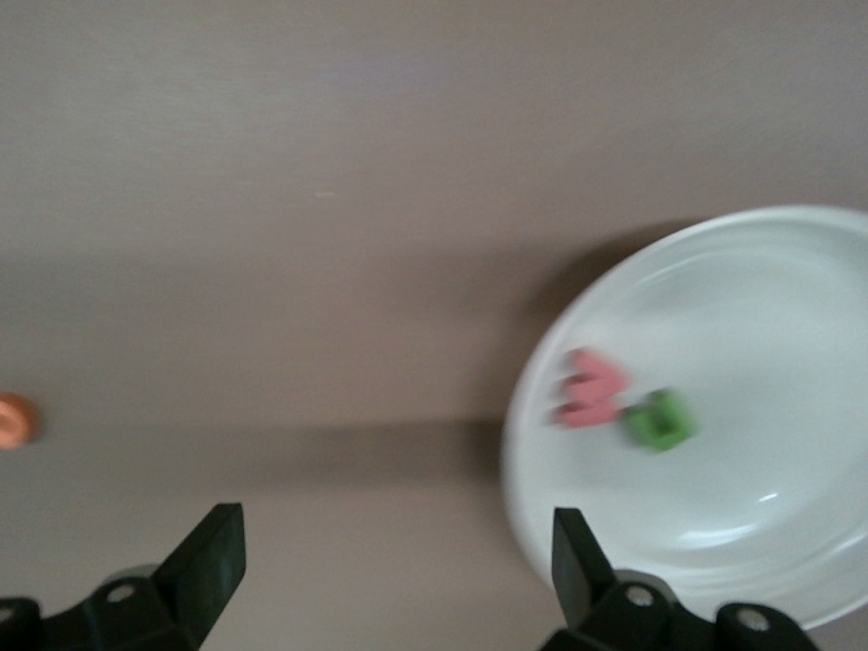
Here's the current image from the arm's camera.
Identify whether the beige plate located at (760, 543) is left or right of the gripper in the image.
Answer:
Right.
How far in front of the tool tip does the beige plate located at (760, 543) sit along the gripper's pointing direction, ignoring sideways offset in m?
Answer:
0.080 meters.
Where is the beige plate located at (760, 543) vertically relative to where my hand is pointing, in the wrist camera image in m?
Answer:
Down 0.054 meters.
